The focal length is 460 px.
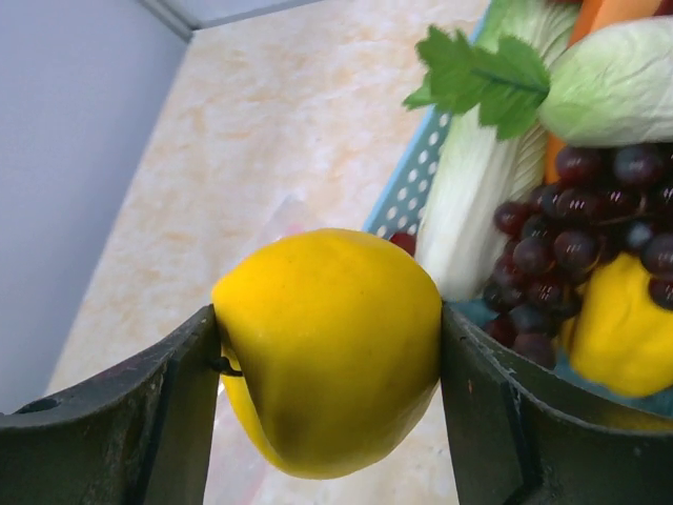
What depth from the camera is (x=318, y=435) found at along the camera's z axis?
4.74 inches

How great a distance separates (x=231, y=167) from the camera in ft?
1.798

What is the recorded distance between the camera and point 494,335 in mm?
256

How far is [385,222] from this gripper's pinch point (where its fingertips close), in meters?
0.172

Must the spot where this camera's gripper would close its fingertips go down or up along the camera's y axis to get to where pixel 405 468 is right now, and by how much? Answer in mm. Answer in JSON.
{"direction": "down", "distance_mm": 133}

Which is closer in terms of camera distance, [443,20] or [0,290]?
[443,20]

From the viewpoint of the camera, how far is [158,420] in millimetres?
85

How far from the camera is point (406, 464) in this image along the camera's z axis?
1.059ft

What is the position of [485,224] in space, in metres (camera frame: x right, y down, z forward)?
(0.089, -0.017, 0.270)

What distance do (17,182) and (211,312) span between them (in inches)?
24.62

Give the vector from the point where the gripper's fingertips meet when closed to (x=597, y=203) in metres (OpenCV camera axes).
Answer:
(0.121, -0.044, 0.057)

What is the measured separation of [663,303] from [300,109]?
1.353ft

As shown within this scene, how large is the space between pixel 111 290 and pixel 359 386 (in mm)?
569

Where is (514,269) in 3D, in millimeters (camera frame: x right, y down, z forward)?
(93, 9, 235)

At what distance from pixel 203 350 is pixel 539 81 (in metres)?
0.169

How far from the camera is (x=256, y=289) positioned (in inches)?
4.85

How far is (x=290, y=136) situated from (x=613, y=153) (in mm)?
363

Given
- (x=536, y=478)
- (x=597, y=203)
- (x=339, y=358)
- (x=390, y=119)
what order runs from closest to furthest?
(x=536, y=478)
(x=339, y=358)
(x=597, y=203)
(x=390, y=119)

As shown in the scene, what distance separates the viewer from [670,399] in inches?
9.57

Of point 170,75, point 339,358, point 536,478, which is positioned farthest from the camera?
point 170,75

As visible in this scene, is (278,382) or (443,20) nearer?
(278,382)

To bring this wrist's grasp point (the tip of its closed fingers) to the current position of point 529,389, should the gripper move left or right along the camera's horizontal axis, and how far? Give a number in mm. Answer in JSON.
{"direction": "right", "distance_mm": 36}

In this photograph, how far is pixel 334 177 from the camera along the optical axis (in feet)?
1.481

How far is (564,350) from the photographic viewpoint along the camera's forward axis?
9.84 inches

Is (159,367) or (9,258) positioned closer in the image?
(159,367)

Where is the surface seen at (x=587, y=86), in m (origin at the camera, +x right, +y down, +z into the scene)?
(0.100, -0.066, 0.177)
